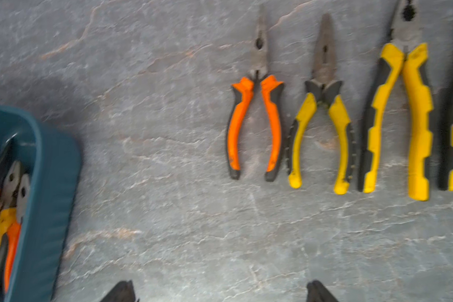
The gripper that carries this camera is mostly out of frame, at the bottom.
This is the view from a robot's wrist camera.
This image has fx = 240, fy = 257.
Q1. Find: distance between gripper tips and the orange pliers at (270, 86). Roughly is fine. Reply in plain English.
A1. Straight-line range from the fingertips to the orange pliers at (270, 86): 19 centimetres.

Q2. you're the gripper. is the yellow-handled pliers at (405, 51) less than 20 centimetres from your fingertips? Write 1 for yes and 0 for no.
A2. 0

